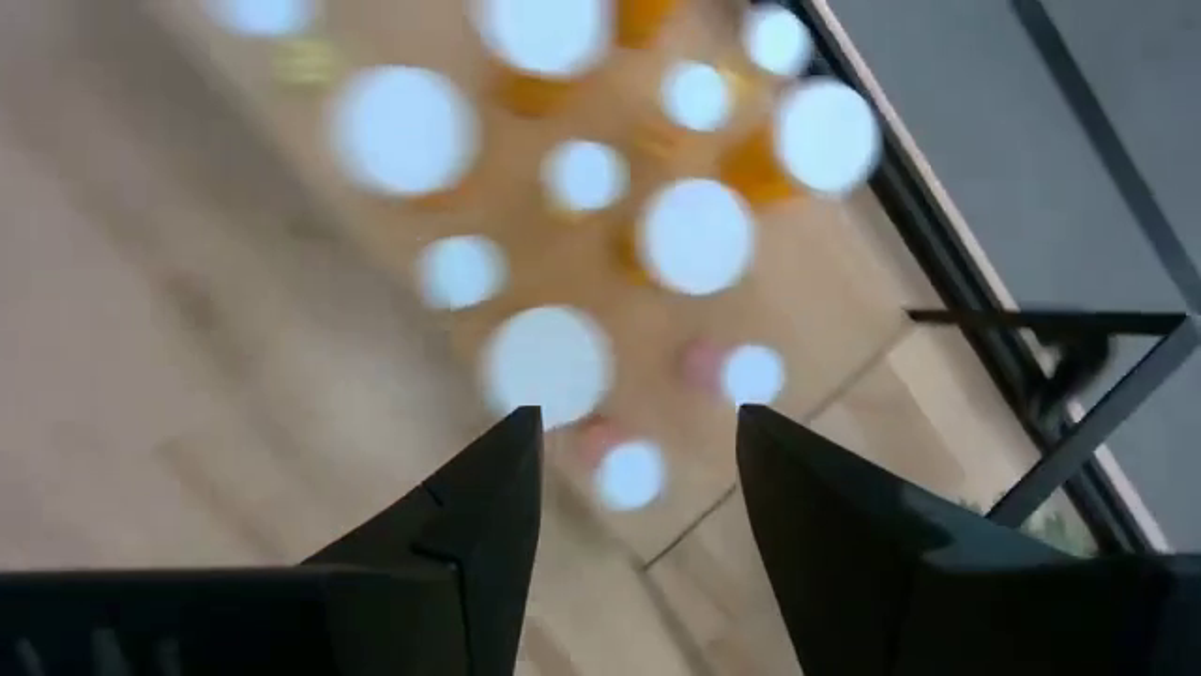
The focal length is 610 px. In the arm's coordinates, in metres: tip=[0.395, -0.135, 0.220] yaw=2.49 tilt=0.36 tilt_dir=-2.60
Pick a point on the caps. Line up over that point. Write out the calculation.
Caps: pixel (547, 361)
Going straight down, the gripper lands at: (589, 380)
Gap right in the image ≈ -0.015 m
Gap up in the image ≈ 0.007 m
Image right, in the arm's axes = (cos(yaw), sin(yaw)) = (cos(2.49), sin(2.49)) = (-0.795, 0.606)
Image up, in the arm's axes = (-sin(yaw), cos(yaw)) = (-0.606, -0.795)
Move = gap right × image right + gap up × image up = -0.015 × (-0.795, 0.606) + 0.007 × (-0.606, -0.795) = (0.008, -0.015) m
New position = tip + move = (0.395, -0.135) + (0.008, -0.015) = (0.403, -0.150) m
Distance to move = √(0.008² + (-0.015)²) = 0.017 m
Lined up before moving (within 0.02 m)? 0.017 < 0.02, so yes
